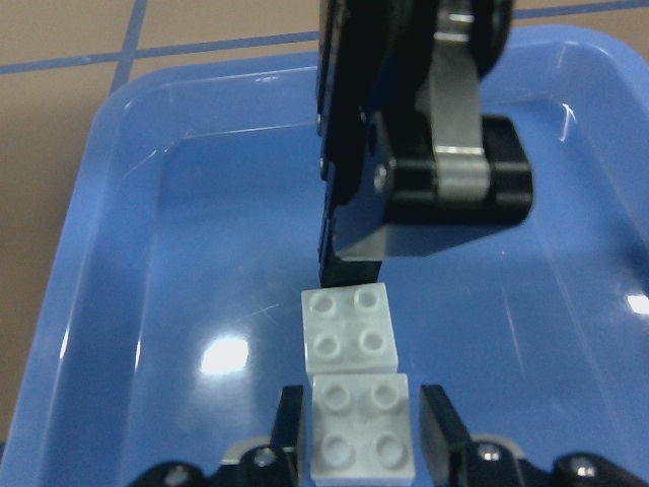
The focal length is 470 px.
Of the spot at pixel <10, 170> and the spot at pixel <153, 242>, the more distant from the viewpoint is the spot at pixel <10, 170>.
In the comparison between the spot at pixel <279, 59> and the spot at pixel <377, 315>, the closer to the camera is the spot at pixel <377, 315>.
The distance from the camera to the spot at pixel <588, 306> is 19cm.
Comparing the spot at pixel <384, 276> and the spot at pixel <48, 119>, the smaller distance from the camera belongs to the spot at pixel <384, 276>.
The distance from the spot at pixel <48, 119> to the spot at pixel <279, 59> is 15cm.
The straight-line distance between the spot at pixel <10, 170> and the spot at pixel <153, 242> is 11cm.
